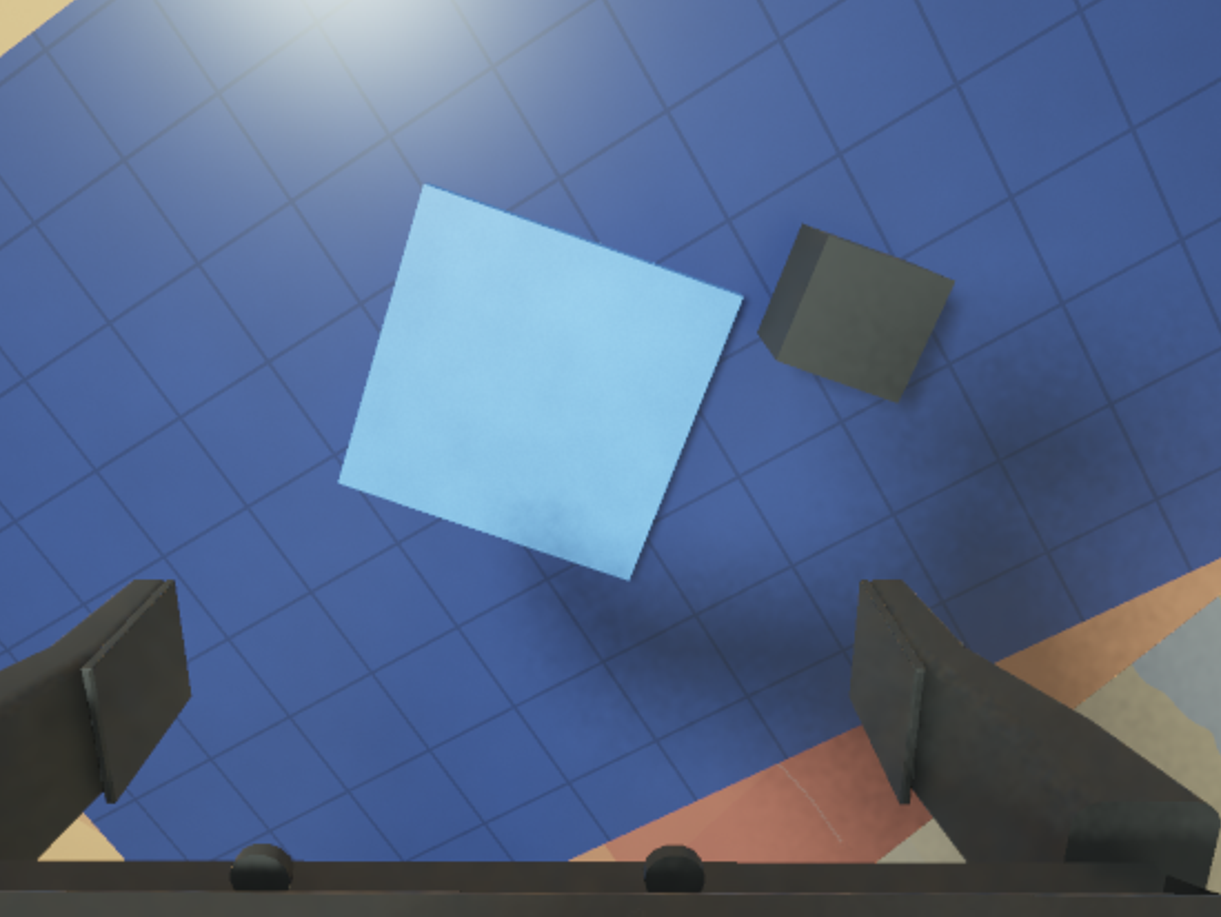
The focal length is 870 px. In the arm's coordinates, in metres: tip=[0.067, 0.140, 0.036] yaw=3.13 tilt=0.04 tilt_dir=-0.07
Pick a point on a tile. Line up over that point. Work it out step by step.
Tile: pixel (533, 383)
Where the gripper would land: (567, 407)
Error right in the image: about -0.009 m
Error up in the image: about 0.007 m
Image right, in the arm's axes = (cos(yaw), sin(yaw)) = (cos(3.13), sin(3.13)) = (-1.000, 0.012)
Image up, in the arm's axes = (-sin(yaw), cos(yaw)) = (-0.012, -1.000)
Move = error right * image right + error up * image up = -0.009 * (-1.000, 0.012) + 0.007 * (-0.012, -1.000) = (0.009, -0.007) m
Goal = tip + move = (0.067, 0.140) + (0.009, -0.007) = (0.076, 0.133) m
Length of the move = sqrt(0.009^2 + (-0.007)^2) = 0.011 m
Already lined up (within 0.02 m)? 0.011 < 0.02, so yes
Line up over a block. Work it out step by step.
Block: pixel (853, 314)
Where the gripper would land: (567, 407)
Error right in the image: about 0.066 m
Error up in the image: about 0.030 m
Image right, in the arm's axes = (cos(yaw), sin(yaw)) = (cos(3.13), sin(3.13)) = (-1.000, 0.012)
Image up, in the arm's axes = (-sin(yaw), cos(yaw)) = (-0.012, -1.000)
Move = error right * image right + error up * image up = 0.066 * (-1.000, 0.012) + 0.030 * (-0.012, -1.000) = (-0.066, -0.029) m
Goal = tip + move = (0.067, 0.140) + (-0.066, -0.029) = (0.001, 0.111) m
Length of the move = sqrt((-0.066)^2 + (-0.029)^2) = 0.072 m
Already lined up (within 0.02 m)? 0.072 >= 0.02, so no
